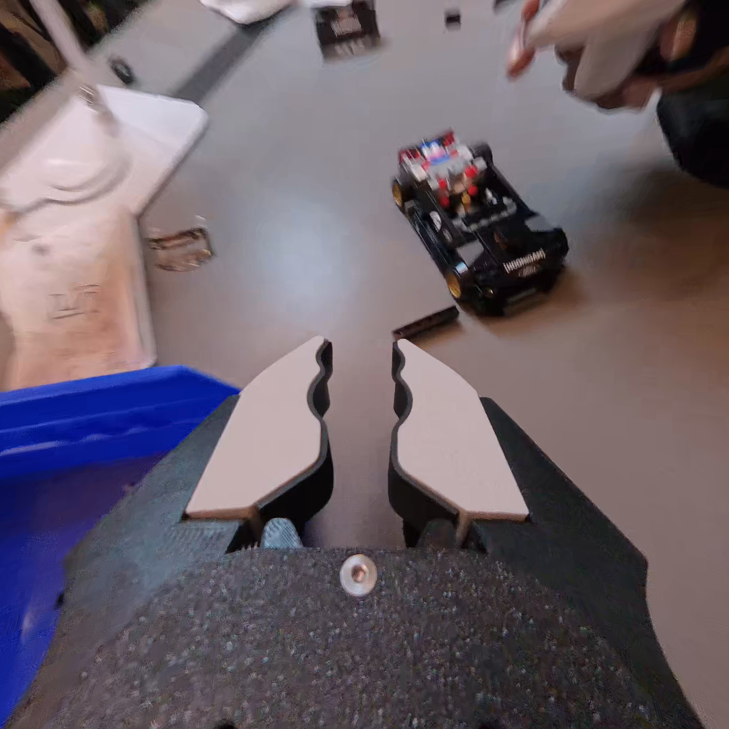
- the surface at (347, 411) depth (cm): 20.8
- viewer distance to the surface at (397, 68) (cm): 31.8
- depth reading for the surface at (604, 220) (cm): 23.8
